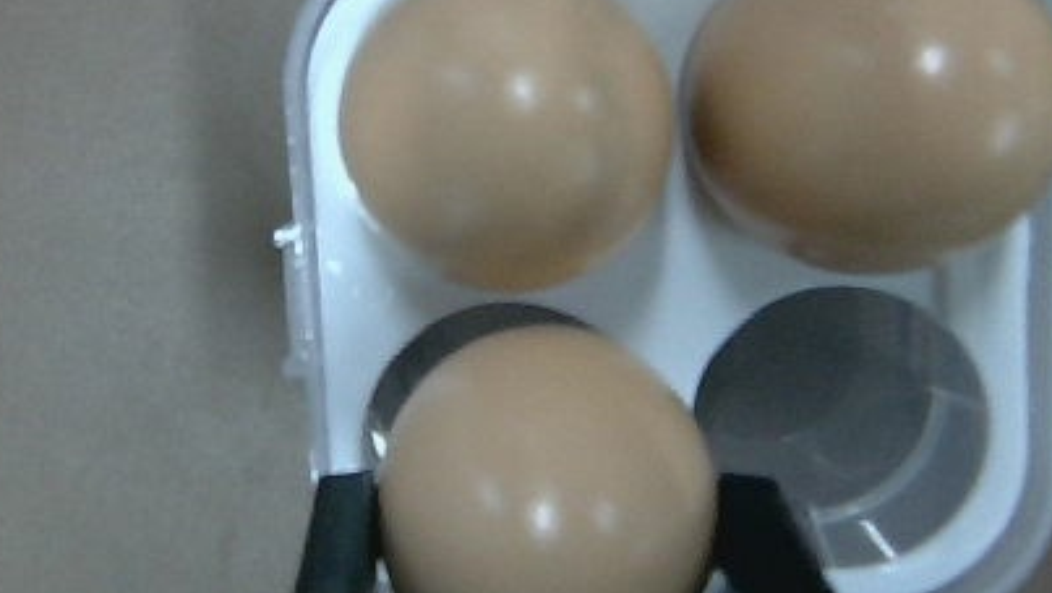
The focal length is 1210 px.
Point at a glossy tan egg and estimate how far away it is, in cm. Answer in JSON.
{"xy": [549, 510], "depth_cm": 13.0}
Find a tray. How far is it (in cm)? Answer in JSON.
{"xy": [1008, 395], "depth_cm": 16.7}
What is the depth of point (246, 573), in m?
0.20
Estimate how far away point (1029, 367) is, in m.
0.17
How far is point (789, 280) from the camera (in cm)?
16.8
